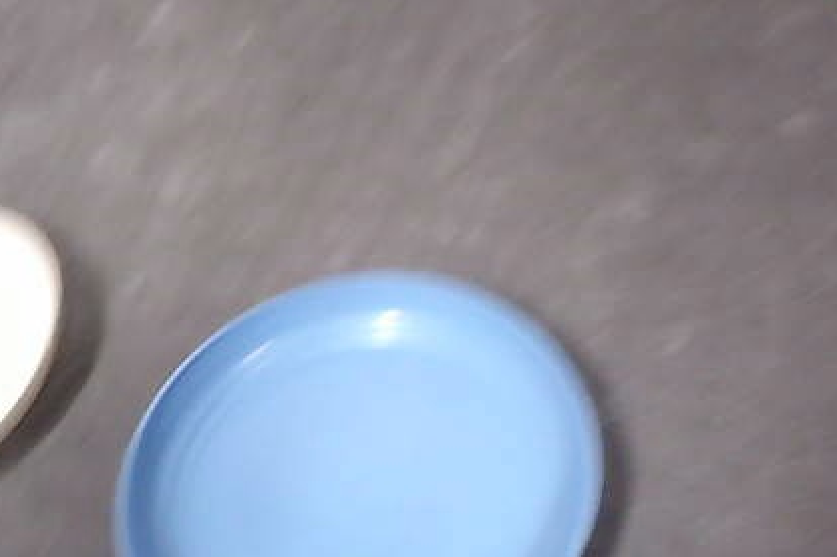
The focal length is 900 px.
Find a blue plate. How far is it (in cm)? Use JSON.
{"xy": [377, 441], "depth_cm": 39.5}
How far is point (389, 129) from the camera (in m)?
0.504
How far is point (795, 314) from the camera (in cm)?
38.0
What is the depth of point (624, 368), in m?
0.388
